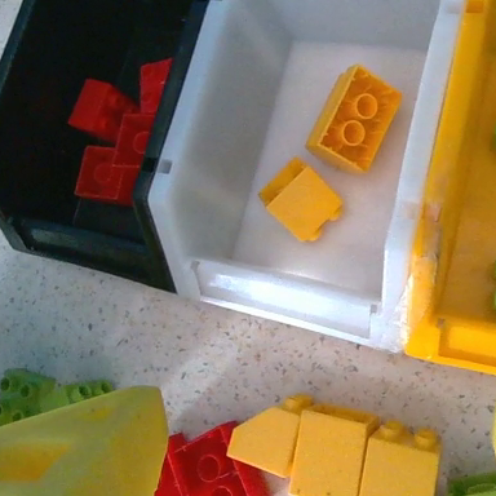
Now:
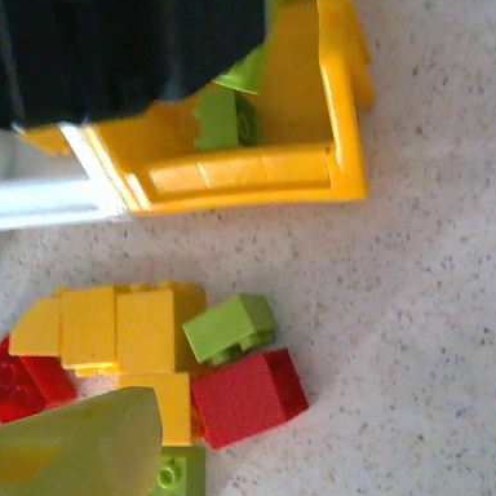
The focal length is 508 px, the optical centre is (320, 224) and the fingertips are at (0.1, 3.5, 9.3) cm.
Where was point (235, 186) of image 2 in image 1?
out of view
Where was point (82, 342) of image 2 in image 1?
[317, 475]
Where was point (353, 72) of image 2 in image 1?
out of view
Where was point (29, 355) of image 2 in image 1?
[249, 464]
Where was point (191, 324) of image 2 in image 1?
out of view
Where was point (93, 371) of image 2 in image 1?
out of view
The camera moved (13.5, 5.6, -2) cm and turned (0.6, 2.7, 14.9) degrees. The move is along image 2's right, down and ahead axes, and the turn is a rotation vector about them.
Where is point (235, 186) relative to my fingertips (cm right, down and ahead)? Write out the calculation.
Match in image 1: out of view, so can't triangulate
Estimated depth ~ 23.3 cm
Right of the camera = (x - centre x) * depth / focal length = (235 - 320) * 23.3 / 508 = -3.9 cm
Down from the camera = (y - centre y) * depth / focal length = (186 - 224) * 23.3 / 508 = -1.7 cm
From the fingertips = (right, down, depth) - fingertips = (-3.9, -1.7, 23.3) - (0.1, 3.5, 9.3) = (-4.0, -5.2, 14.0) cm
Between the fingers? no
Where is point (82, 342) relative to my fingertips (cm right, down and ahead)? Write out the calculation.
Match in image 1: (317, 475)
Lens distortion: small
With the camera's turn undone = (317, 475) rotated by (-0.6, -2.7, -14.9) degrees = (359, 477)
Disparity in x = 359 - 82 = 277 px
Pixels from centre = 359 - 320 = 39 px
Depth = (focal length * move right - pixels from centre * move ahead) / disparity = (508 * 13.5 - 39 * (-2)) / 277 = (6858 - (-78)) / 277 = 6936 / 277 = 25.0 cm
Right of the camera ~ -11.9 cm
Down from the camera ~ 5.9 cm
From the fingertips = (right, down, depth) - fingertips = (-11.9, 5.9, 25.0) - (0.1, 3.5, 9.3) = (-12.0, 2.4, 15.7) cm
Between the fingers? no
